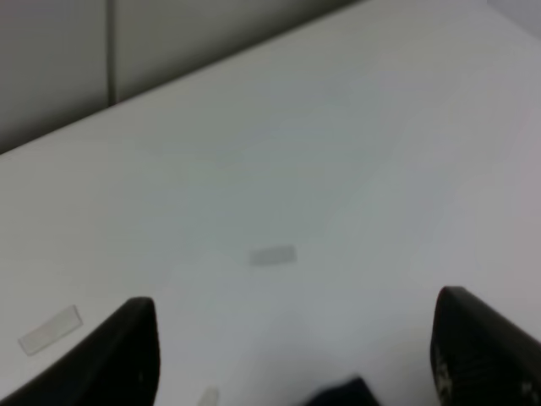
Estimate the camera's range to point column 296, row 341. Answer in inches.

13.4 in.

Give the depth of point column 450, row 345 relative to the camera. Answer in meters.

0.105 m.

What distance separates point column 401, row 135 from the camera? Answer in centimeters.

46.1 cm.

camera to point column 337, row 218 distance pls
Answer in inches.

15.8 in.

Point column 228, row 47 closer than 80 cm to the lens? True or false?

True.

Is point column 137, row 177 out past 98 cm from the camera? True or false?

False.

